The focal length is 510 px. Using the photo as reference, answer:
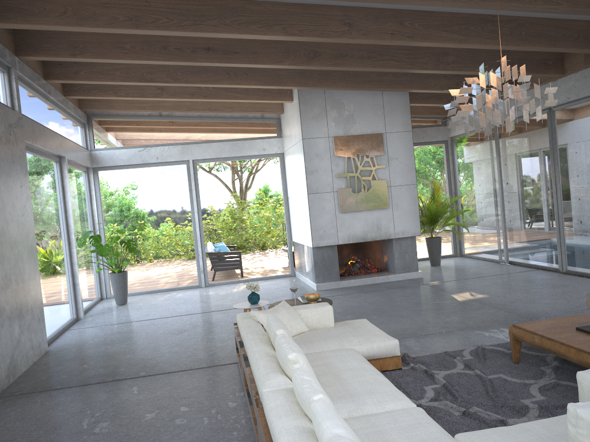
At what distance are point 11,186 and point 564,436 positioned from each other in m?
5.81

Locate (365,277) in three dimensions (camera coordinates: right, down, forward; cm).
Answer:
(128, 103, 926)

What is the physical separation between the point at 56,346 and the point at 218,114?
19.3 feet

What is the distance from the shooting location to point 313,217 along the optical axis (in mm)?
8986

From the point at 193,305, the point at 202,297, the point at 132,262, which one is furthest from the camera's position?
the point at 132,262

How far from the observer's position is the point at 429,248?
1057 centimetres

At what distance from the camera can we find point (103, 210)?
34.2 ft

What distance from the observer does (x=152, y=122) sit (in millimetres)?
10554

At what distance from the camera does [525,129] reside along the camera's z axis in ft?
30.0

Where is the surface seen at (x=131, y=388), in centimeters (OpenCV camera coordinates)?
(-152, 156, 474)

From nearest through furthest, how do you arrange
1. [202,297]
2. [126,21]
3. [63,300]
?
1. [126,21]
2. [63,300]
3. [202,297]

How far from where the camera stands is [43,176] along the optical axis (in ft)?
24.5

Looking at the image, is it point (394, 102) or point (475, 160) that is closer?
point (394, 102)

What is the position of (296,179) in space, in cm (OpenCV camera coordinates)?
(3, -81, 985)

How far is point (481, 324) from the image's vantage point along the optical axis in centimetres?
579

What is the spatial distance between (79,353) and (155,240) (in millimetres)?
4544

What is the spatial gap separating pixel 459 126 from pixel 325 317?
7457mm

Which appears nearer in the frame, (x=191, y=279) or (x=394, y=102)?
(x=394, y=102)

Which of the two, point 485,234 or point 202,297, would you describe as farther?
point 485,234

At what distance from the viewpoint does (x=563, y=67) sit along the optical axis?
7.80 m

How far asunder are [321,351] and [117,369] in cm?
243

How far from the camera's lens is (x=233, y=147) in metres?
10.8

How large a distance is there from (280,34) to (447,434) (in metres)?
4.66
